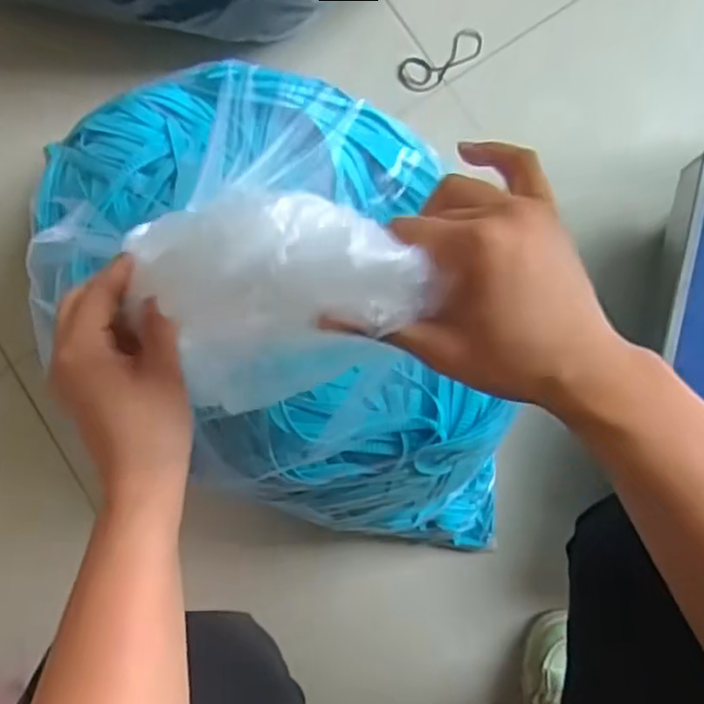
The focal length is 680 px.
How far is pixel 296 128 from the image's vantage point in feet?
1.927

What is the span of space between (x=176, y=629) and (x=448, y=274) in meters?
0.241

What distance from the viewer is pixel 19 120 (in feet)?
3.043

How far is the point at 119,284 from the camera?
386mm

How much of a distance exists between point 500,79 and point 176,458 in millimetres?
631

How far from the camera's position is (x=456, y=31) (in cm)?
81.2

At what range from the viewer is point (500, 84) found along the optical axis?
80.2 centimetres

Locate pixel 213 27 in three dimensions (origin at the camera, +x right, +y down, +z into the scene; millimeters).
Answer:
(-150, -351, 740)

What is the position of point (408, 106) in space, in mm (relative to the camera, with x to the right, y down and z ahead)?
(67, -291, 810)

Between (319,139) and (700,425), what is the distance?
1.315 feet

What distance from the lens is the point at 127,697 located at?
33.6 cm

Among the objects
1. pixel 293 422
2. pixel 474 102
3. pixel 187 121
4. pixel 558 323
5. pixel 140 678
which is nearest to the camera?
pixel 558 323

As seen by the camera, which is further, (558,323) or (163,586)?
(163,586)

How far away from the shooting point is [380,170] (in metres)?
0.607

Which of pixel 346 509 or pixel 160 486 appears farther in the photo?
pixel 346 509

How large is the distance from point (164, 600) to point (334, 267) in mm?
208

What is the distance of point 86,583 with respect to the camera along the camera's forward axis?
1.153 feet

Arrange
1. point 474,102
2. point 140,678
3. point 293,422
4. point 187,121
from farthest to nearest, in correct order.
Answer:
point 474,102 > point 187,121 > point 293,422 > point 140,678

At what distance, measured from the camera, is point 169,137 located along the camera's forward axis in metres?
0.614

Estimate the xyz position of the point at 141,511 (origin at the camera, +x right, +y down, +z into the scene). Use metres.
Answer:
(-0.110, 0.084, 0.360)

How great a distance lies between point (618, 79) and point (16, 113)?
784 mm

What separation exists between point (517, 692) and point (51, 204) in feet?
2.199

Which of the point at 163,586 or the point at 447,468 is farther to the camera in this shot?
the point at 447,468
